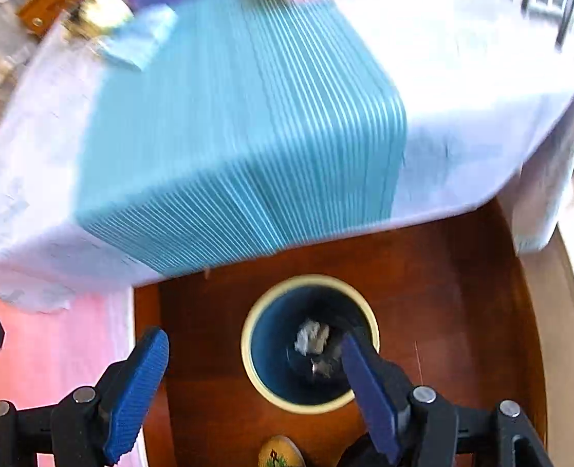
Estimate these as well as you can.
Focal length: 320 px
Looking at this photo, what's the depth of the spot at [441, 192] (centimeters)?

Its depth is about 24.3 centimeters.

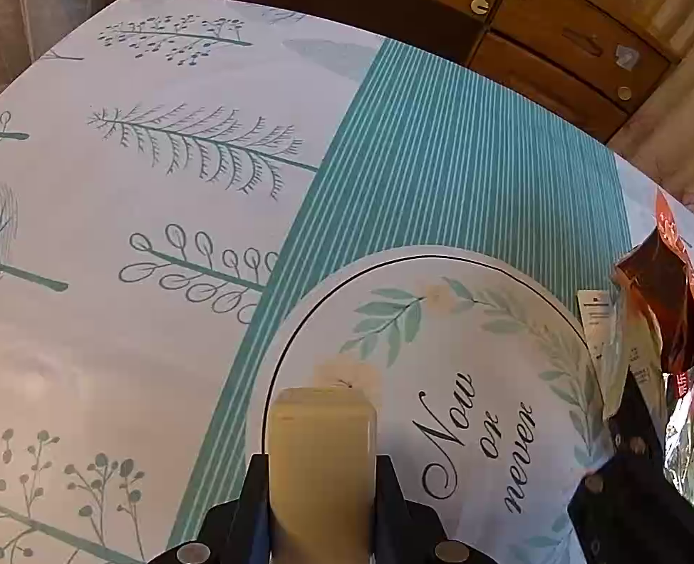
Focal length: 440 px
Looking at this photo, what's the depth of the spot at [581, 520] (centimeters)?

Its depth is about 11.1 centimeters.

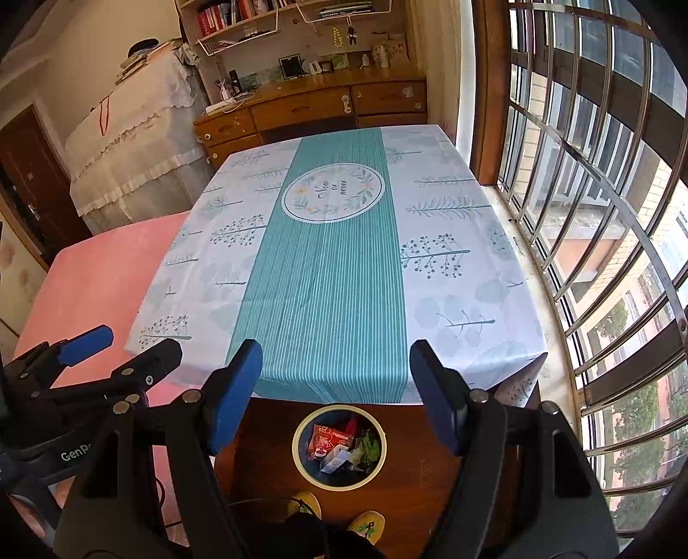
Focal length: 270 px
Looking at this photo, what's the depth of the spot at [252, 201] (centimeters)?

Its depth is about 54.7 centimeters.

